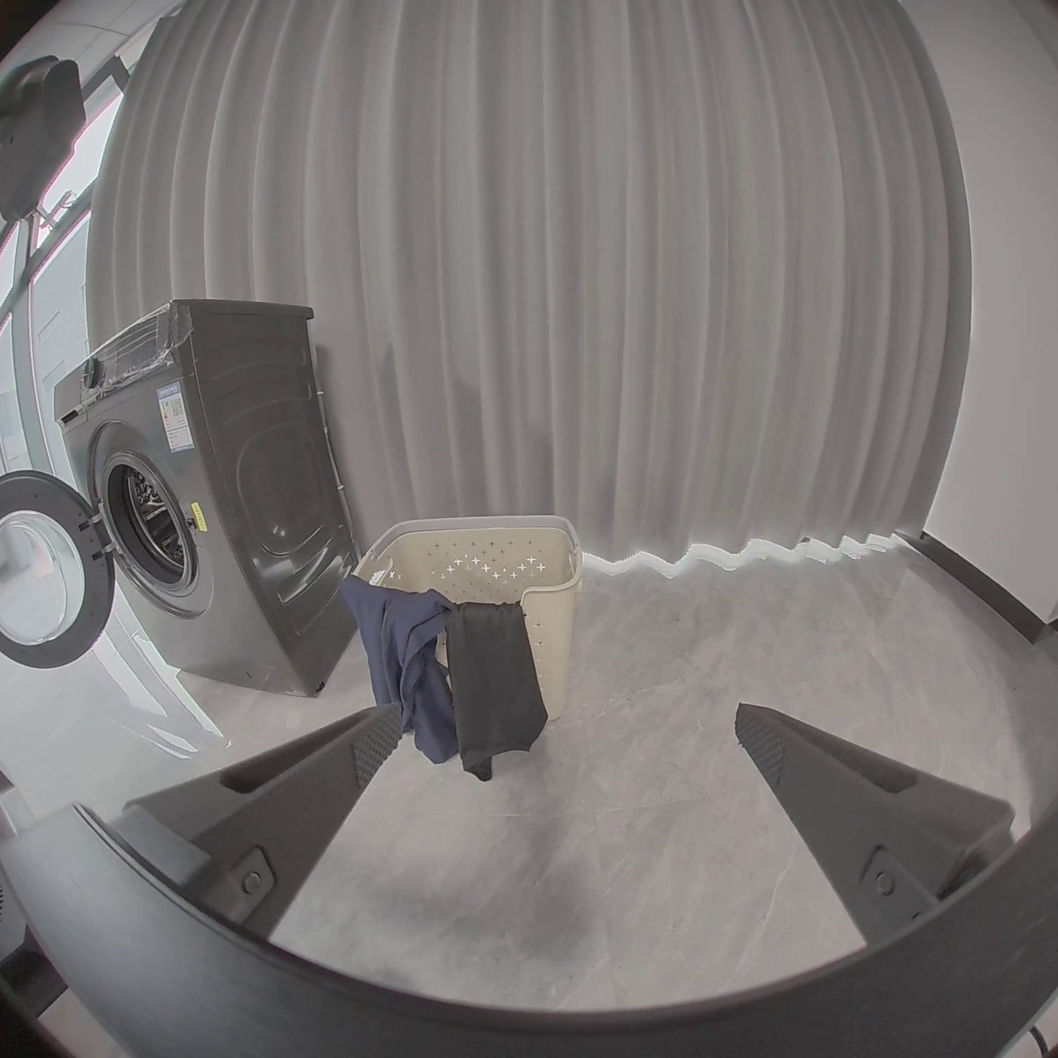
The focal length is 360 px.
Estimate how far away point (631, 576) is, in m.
1.151
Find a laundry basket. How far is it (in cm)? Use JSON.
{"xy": [503, 564], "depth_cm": 76.6}
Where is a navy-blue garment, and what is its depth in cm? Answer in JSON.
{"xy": [399, 648], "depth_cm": 48.5}
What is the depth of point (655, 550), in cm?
118.1
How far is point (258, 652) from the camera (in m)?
0.603
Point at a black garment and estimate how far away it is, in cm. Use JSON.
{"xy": [491, 677], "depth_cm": 51.9}
